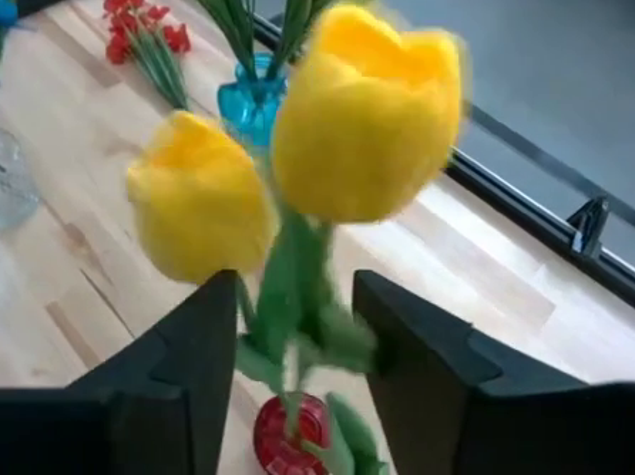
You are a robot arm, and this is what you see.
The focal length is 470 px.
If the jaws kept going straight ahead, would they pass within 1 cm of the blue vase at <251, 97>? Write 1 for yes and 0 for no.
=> 0
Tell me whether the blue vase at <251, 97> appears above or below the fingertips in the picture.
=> above
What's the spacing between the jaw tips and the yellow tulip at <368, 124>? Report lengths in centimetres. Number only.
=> 4.9
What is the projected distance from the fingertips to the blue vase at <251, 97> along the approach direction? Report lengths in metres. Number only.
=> 0.344
